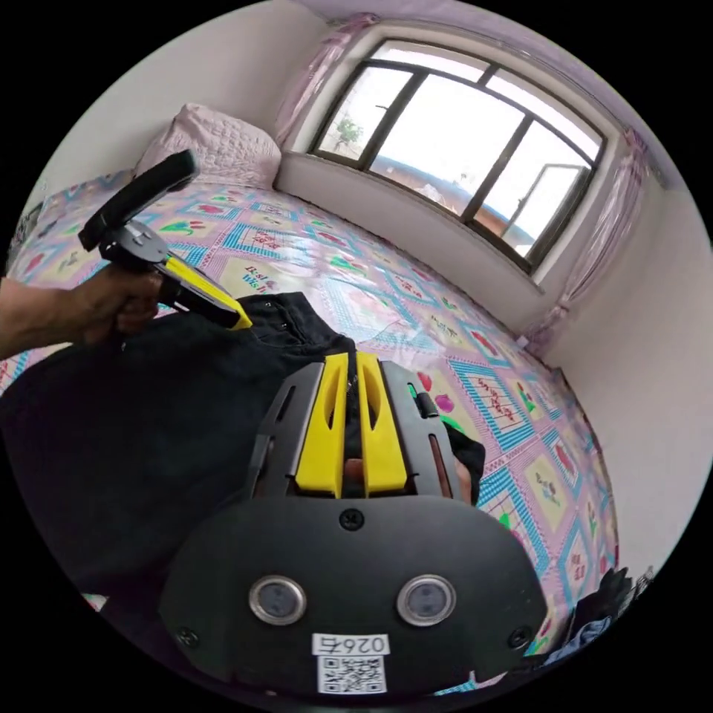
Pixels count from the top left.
farther from camera: the spot at <350, 235> or the spot at <488, 424>? The spot at <350, 235>
The spot at <204, 435> vs the spot at <414, 206>, which is nearer the lens? The spot at <204, 435>
Would you say the spot at <444, 189> is behind the spot at <212, 345>, depth-wise, from the camera's view? Yep
the camera and the spot at <374, 249> less than 860 millimetres apart? Nope
Report the point-to-point distance between the spot at <444, 189> and the spot at <204, 435>. ~2100 millimetres
